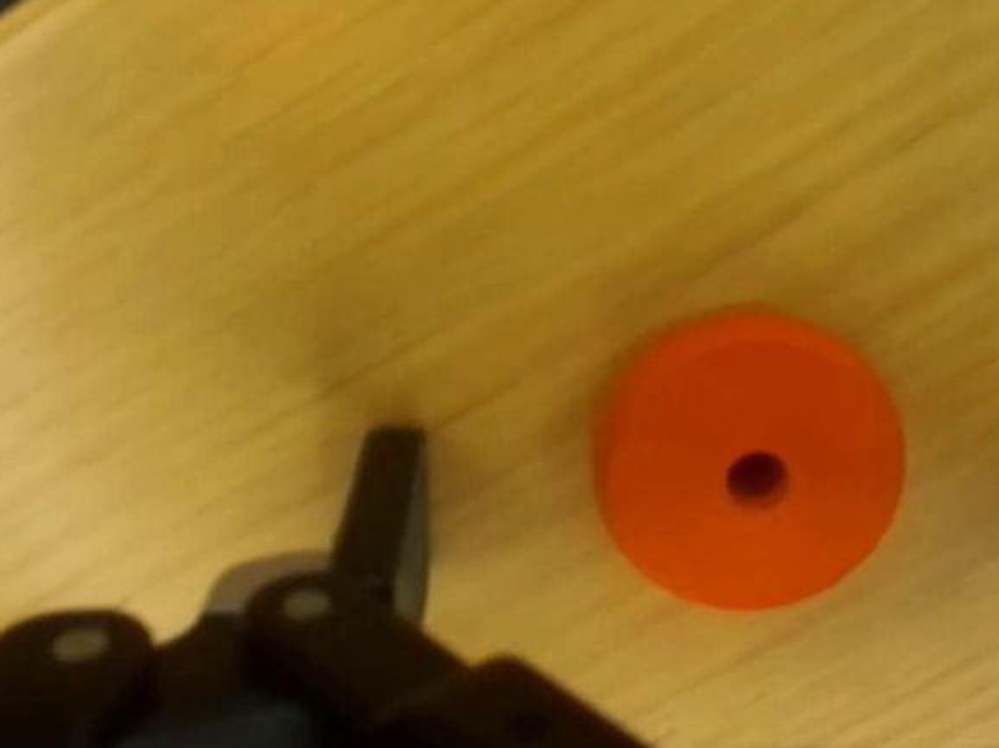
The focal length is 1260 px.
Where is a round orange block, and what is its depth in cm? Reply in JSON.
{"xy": [750, 441], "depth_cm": 14.9}
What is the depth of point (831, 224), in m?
0.15
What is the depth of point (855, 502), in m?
0.15
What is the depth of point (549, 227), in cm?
14.9
